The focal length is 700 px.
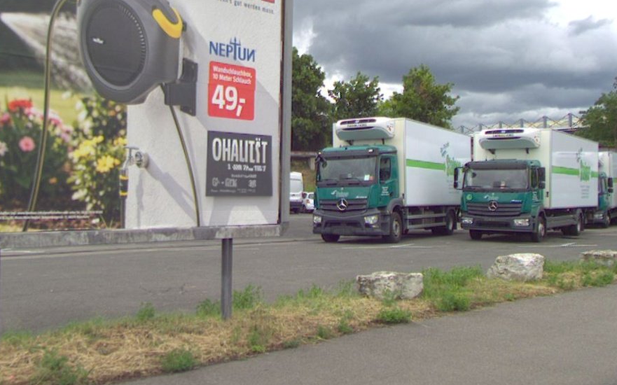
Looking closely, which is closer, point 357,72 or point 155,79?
point 155,79

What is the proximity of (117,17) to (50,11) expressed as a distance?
60cm

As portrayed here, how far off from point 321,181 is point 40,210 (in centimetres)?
1759

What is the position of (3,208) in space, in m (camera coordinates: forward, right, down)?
(4.83, -2.22, 0.11)

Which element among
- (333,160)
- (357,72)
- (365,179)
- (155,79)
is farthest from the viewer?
(357,72)

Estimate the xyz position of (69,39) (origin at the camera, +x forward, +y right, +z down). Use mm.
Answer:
(5176, -1851, -1141)

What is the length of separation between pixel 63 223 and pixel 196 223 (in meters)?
1.33

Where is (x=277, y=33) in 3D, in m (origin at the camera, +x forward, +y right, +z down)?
(6.93, -0.32, -1.52)

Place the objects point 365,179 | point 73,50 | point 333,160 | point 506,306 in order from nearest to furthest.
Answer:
point 73,50 < point 506,306 < point 365,179 < point 333,160

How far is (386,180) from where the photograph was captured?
22.1m

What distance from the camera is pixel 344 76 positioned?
70.9 m

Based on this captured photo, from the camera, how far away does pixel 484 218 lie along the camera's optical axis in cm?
2377

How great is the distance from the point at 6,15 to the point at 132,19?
1.09m

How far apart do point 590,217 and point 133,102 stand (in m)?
28.3

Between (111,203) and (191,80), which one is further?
(191,80)

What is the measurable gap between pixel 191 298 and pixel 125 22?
4535 mm

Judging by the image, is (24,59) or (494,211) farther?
(494,211)

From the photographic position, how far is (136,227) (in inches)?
223

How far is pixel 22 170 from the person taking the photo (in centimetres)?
489

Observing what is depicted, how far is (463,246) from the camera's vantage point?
20.2 metres

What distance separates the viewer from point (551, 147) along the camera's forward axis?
24619 millimetres

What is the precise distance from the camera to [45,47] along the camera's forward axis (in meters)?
5.06

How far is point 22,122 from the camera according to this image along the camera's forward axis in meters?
4.90
